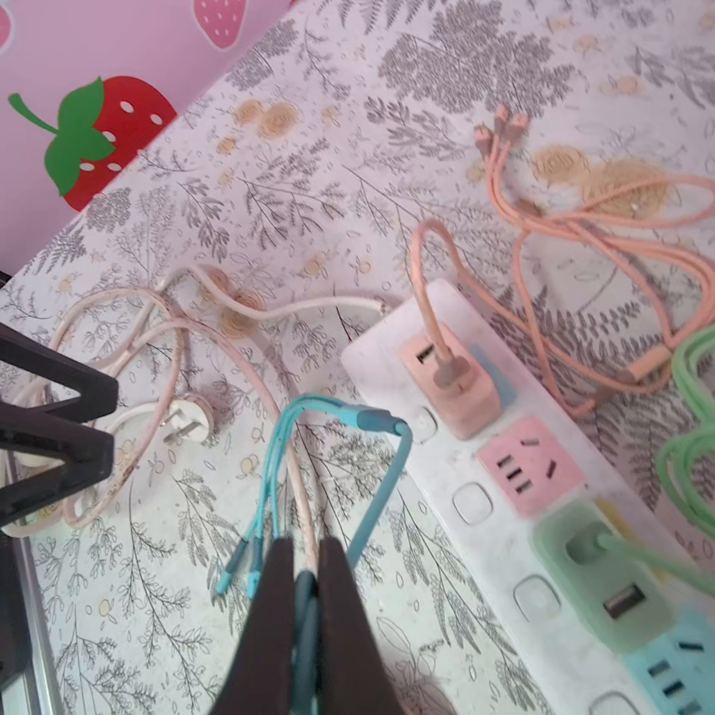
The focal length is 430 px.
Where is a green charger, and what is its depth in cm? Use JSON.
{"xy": [608, 587], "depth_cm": 14.3}
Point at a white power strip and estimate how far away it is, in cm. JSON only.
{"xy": [578, 670], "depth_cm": 17.2}
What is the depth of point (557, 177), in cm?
28.1
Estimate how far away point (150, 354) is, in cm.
36.0
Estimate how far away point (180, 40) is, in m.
0.482
